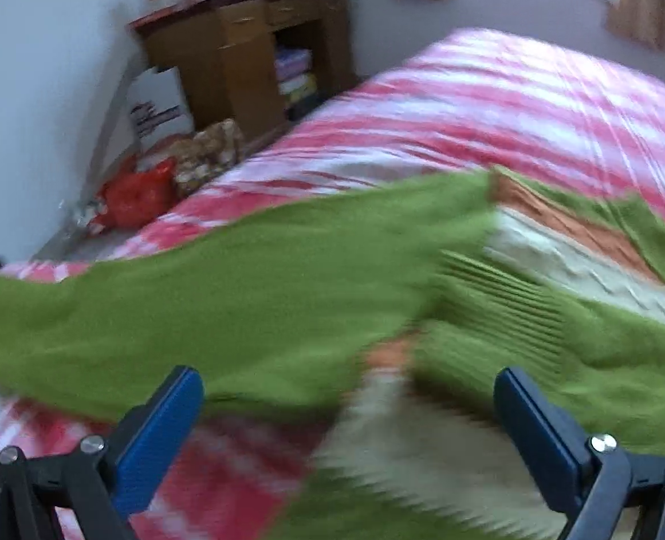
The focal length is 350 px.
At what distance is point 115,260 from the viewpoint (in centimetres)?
21.5

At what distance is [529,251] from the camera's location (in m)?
0.17

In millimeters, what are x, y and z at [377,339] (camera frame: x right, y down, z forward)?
(18, 27, 135)

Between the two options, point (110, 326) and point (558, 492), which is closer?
point (558, 492)

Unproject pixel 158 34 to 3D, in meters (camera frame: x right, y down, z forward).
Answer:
(-0.790, -1.048, 1.167)

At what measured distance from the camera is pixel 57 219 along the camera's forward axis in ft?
3.96

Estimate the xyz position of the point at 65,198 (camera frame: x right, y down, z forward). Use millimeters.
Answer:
(-1205, -318, 1217)

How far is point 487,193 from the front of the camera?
0.20 m

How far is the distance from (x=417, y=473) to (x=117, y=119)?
179.7 cm

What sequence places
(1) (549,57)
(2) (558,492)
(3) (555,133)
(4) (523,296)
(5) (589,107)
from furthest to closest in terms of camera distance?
(1) (549,57)
(5) (589,107)
(3) (555,133)
(4) (523,296)
(2) (558,492)

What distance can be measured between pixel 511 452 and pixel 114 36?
74.08 inches

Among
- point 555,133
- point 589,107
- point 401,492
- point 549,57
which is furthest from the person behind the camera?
point 549,57

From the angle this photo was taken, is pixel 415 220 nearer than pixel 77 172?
Yes

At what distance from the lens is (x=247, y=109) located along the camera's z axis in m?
1.38

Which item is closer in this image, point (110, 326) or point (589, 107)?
point (110, 326)

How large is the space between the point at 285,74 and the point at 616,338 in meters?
1.80

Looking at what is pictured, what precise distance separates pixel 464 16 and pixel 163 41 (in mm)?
1581

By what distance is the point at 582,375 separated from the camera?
0.12 m

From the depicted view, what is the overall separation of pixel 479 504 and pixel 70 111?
174.4 centimetres

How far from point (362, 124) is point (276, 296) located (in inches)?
9.21

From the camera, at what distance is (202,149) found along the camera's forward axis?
4.222 feet

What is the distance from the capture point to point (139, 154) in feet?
4.68

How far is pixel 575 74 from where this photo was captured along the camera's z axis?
0.53 meters
